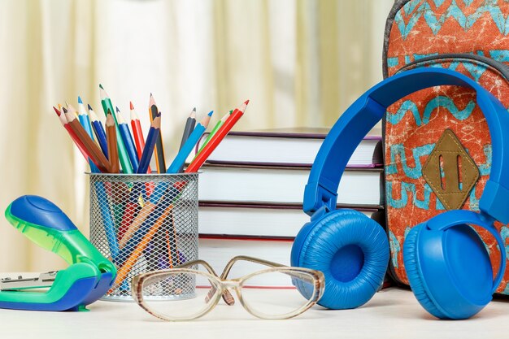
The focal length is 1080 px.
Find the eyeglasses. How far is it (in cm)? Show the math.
Pixel: (210, 289)
Edges: (132, 292), (323, 289)
Size in pixels = sqrt((323 - 132)^2 + (292 - 289)^2) = 191 px
Real size ≈ 14.4 cm
Distance from the camera = focal length * real size / size in pixels = 1080 * 14.4 / 191 = 81.4 cm
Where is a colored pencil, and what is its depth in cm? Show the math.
Pixel: (100, 193)
Edges: (54, 107), (118, 252)
Size in pixels = sqrt((118 - 54)^2 + (252 - 107)^2) = 158 px
Real size ≈ 12.2 cm
Distance from the camera = focal length * real size / size in pixels = 1080 * 12.2 / 158 = 83.4 cm
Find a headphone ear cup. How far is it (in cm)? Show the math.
Pixel: (345, 257)
Edges: (337, 210), (354, 307)
Size in pixels = sqrt((354 - 337)^2 + (307 - 210)^2) = 98 px
Real size ≈ 7.2 cm
Distance from the camera = focal length * real size / size in pixels = 1080 * 7.2 / 98 = 79.3 cm
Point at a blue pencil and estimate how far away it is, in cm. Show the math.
Pixel: (100, 193)
Edges: (79, 99), (115, 257)
Size in pixels = sqrt((115 - 79)^2 + (257 - 99)^2) = 162 px
Real size ≈ 12.5 cm
Distance from the camera = focal length * real size / size in pixels = 1080 * 12.5 / 162 = 83.3 cm
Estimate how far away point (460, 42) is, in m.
0.83
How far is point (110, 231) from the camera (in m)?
0.83
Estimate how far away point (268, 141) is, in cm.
90.3
